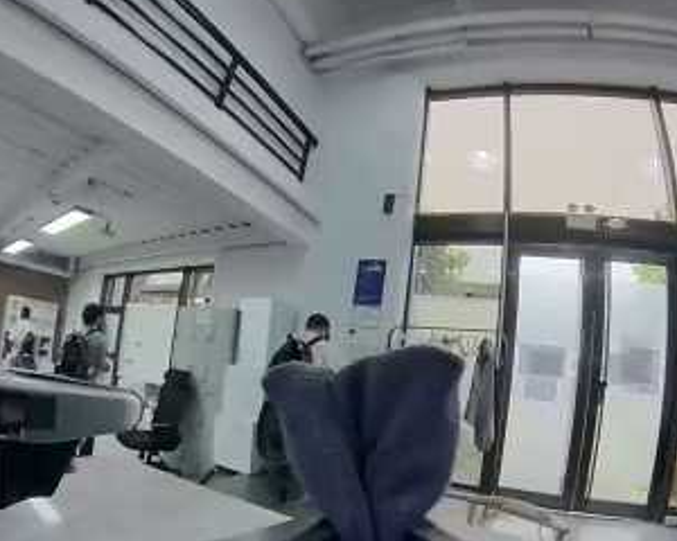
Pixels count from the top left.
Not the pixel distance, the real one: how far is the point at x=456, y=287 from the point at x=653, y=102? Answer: About 298.7 centimetres, straight-line.
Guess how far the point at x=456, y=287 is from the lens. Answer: Somewhere near 312.9 centimetres.
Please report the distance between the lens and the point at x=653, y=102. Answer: The depth is 273.1 centimetres.
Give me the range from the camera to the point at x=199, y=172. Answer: About 251.9 centimetres from the camera.
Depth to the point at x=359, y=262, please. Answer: 331.7 centimetres or so.
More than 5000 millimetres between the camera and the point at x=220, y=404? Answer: No
